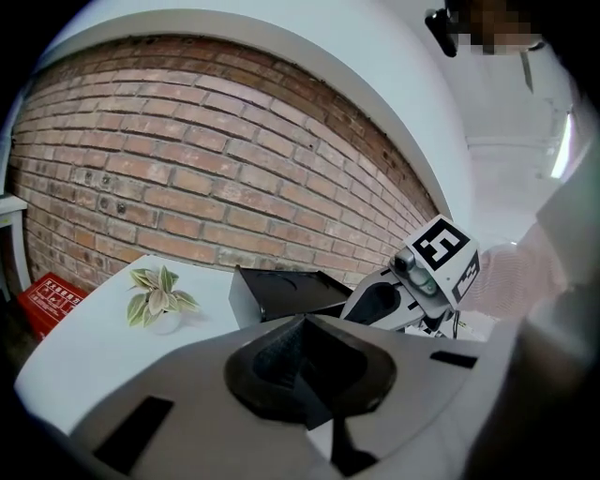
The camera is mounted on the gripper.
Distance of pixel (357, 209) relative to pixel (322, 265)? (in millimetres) Looks like 260 mm.
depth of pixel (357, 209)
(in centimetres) The camera is 52.7 cm from pixel (357, 209).
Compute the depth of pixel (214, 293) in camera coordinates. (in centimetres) The depth is 26.5 cm.
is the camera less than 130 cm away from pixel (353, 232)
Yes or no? Yes.
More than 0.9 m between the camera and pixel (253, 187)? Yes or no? No.
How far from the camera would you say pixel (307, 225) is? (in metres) The depth is 0.451 m.
